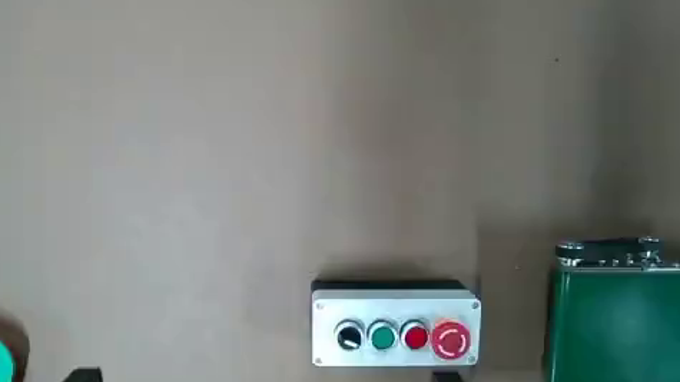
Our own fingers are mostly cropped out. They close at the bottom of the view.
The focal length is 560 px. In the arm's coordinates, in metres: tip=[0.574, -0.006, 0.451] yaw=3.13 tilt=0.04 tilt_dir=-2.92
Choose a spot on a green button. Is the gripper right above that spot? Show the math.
Green button: at (381, 338)
Spot straight below the gripper: (284, 197)
Offset right in the image ~ 0.095 m
Offset up in the image ~ -0.134 m
Image right, in the arm's axes = (cos(yaw), sin(yaw)) = (cos(3.13), sin(3.13)) = (-1.000, 0.012)
Image up, in the arm's axes = (-sin(yaw), cos(yaw)) = (-0.012, -1.000)
Move = offset right * image right + offset up * image up = 0.095 * (-1.000, 0.012) + (-0.134) * (-0.012, -1.000) = (-0.093, 0.135) m
New position = tip + move = (0.574, -0.006) + (-0.093, 0.135) = (0.481, 0.129) m
Distance to move = sqrt((-0.093)**2 + 0.135**2) = 0.164 m
Lined up (within 0.02 m)? 0.164 >= 0.02, so no
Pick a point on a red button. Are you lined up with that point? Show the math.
Red button: at (451, 341)
Spot straight below the gripper: (284, 197)
Offset right in the image ~ 0.163 m
Offset up in the image ~ -0.136 m
Image right, in the arm's axes = (cos(yaw), sin(yaw)) = (cos(3.13), sin(3.13)) = (-1.000, 0.012)
Image up, in the arm's axes = (-sin(yaw), cos(yaw)) = (-0.012, -1.000)
Move = offset right * image right + offset up * image up = 0.163 * (-1.000, 0.012) + (-0.136) * (-0.012, -1.000) = (-0.161, 0.138) m
New position = tip + move = (0.574, -0.006) + (-0.161, 0.138) = (0.413, 0.132) m
Distance to move = sqrt((-0.161)**2 + 0.138**2) = 0.212 m
Lined up (within 0.02 m)? 0.212 >= 0.02, so no
